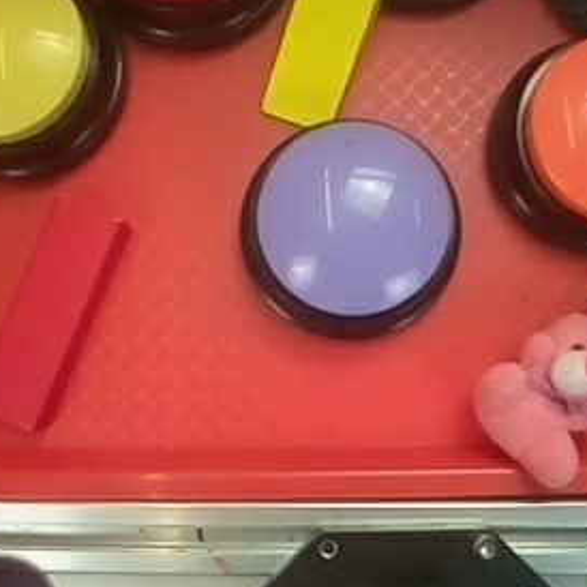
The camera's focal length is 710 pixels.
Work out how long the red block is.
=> 0.095m
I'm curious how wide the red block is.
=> 0.032m
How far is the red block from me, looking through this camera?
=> 0.282m
